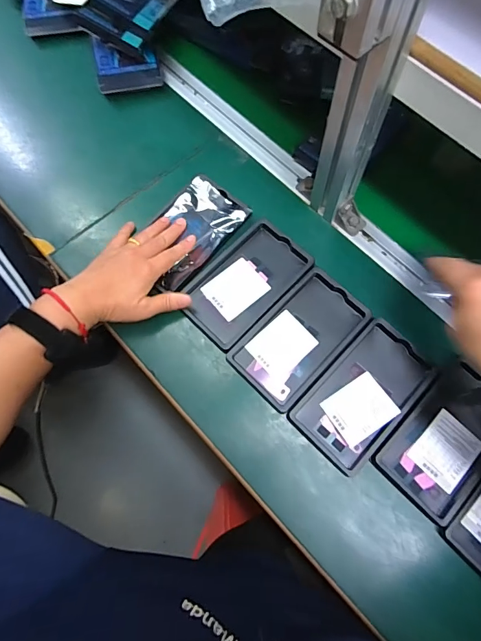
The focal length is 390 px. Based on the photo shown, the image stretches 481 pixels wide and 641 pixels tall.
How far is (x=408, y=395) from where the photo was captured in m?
0.431

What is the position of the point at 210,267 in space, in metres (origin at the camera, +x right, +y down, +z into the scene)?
(-0.037, -0.067, 0.488)

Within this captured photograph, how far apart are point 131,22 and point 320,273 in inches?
17.51

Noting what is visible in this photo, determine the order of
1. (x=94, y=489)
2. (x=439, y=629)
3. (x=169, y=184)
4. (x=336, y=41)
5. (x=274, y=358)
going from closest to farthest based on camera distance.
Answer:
(x=336, y=41) < (x=439, y=629) < (x=169, y=184) < (x=274, y=358) < (x=94, y=489)

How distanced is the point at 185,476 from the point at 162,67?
90.1 cm

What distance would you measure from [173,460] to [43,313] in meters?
0.741

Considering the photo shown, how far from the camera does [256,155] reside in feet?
1.778

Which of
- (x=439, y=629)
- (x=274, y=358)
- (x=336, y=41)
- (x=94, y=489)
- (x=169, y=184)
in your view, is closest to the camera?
(x=336, y=41)

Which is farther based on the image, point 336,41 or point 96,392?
point 96,392

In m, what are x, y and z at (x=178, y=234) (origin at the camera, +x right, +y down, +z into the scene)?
(-0.077, -0.108, 0.489)

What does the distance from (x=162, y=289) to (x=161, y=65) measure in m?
0.384

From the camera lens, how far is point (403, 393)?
1.425 ft

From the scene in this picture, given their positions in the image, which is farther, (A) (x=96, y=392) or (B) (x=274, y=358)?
(A) (x=96, y=392)

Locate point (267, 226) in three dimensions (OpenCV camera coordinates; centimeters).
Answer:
(3.5, -12.1, 49.8)

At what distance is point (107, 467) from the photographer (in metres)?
1.053

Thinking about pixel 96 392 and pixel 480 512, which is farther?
pixel 96 392

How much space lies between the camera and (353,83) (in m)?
0.327

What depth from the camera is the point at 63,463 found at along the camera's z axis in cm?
104.3

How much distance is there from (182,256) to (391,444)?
1.047 feet

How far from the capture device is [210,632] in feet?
0.814

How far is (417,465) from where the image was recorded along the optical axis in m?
0.418

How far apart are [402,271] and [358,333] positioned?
0.102m

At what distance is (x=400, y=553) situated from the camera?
1.313 feet
